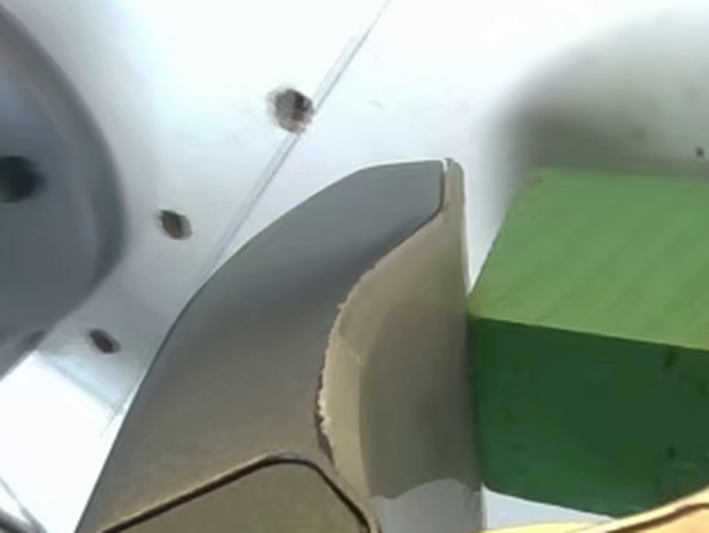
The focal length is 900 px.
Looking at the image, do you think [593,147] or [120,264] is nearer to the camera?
[593,147]

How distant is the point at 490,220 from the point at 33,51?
10.6 centimetres

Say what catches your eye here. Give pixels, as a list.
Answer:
- green cube (618, 337)

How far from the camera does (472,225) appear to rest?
0.184m

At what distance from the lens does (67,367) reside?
277 millimetres

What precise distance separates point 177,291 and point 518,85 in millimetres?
112

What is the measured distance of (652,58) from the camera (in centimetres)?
14.7

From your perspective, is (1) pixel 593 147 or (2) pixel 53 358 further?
(2) pixel 53 358

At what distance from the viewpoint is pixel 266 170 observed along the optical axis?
7.80 inches

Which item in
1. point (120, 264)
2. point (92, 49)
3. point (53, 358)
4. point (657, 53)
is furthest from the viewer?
point (53, 358)

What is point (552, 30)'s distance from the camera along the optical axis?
152 millimetres

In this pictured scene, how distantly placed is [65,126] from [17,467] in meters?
0.170

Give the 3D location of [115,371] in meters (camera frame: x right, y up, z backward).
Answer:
(-0.068, -0.030, -0.267)

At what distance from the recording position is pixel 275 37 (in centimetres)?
17.6

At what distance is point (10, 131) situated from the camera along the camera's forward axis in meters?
0.201

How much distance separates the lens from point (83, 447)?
30.2 centimetres

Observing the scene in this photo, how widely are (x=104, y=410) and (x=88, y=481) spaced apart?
0.045m

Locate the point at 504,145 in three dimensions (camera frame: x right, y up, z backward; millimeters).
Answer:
(29, 23, -169)
